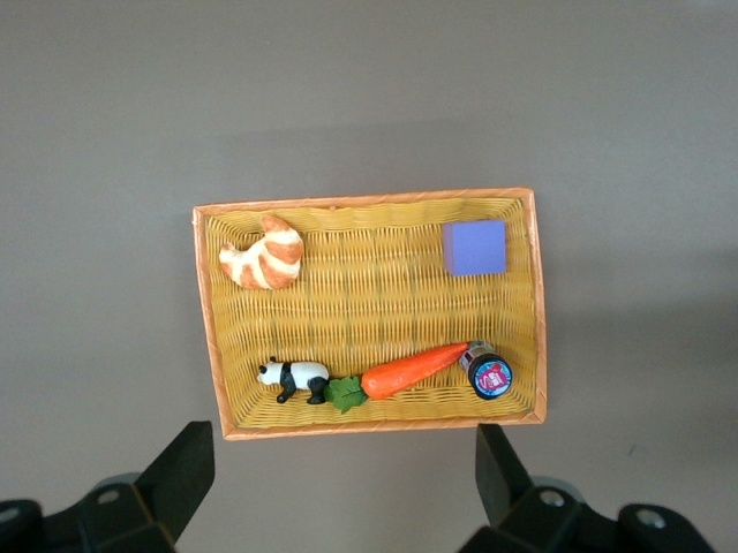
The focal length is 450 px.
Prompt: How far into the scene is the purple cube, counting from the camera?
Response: The camera is 51.7 cm from the purple cube.

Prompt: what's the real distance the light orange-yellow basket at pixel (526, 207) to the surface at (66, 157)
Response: My estimate is 57.8 cm.

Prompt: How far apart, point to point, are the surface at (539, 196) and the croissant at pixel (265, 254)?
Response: 35.4 cm or so.

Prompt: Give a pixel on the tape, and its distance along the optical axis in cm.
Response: I don't see the tape anywhere in the frame.

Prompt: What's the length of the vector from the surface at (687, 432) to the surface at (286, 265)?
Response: roughly 58.9 cm

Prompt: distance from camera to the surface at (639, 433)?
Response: Its depth is about 61.1 cm.

